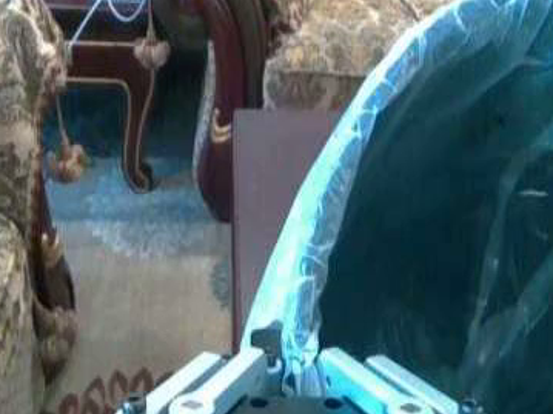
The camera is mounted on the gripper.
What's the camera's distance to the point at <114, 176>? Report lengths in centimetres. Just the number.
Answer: 170.1
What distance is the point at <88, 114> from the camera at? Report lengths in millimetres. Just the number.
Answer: 1546
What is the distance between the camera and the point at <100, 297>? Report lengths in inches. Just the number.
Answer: 53.1
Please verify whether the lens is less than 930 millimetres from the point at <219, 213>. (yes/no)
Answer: No
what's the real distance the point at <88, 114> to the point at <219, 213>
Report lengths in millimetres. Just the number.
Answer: 474
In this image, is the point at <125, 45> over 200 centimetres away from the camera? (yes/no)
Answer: No
